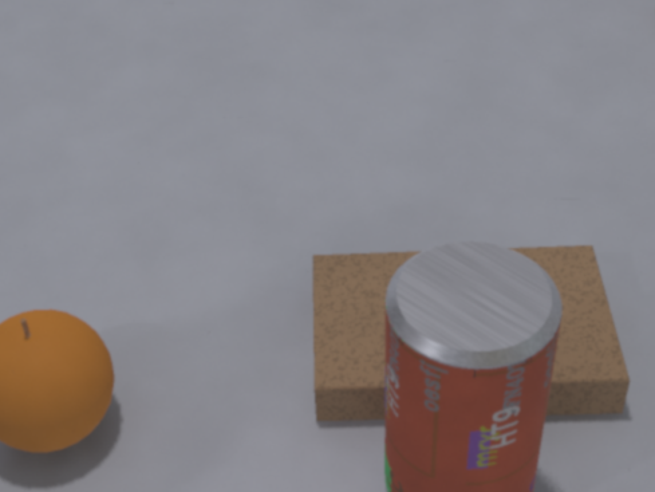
From pixel <602, 236> to the can near <466, 386> it is 9 inches.
Measured point to point, pixel <73, 334> and pixel <486, 331> are 8 inches apart.
The camera depth at pixel <486, 331> is 16 inches.
The can near <466, 386> sits 16 inches from the camera.
The depth of pixel <30, 279> is 24 inches.
